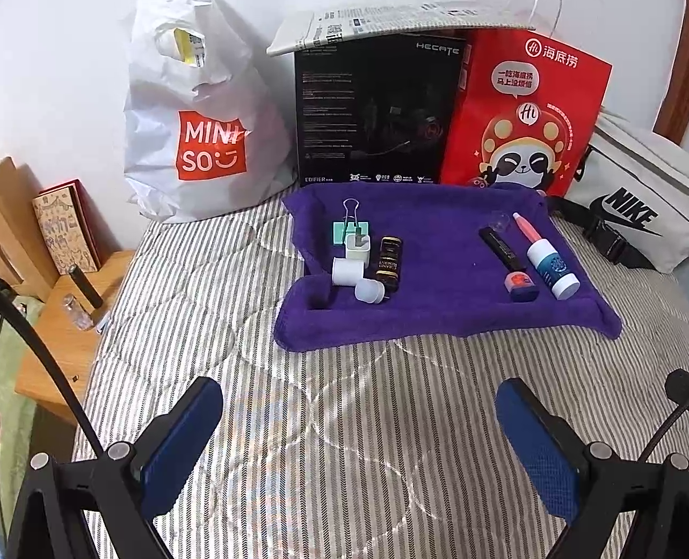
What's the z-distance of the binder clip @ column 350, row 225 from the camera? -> 38.5 cm.
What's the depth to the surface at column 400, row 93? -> 36.7 cm.
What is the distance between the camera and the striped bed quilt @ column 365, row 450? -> 24.0 cm.
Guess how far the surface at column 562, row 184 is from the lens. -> 44.7 cm.
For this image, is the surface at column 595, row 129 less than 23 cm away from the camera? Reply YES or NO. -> NO.
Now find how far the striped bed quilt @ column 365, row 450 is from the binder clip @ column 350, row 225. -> 24.8 cm.
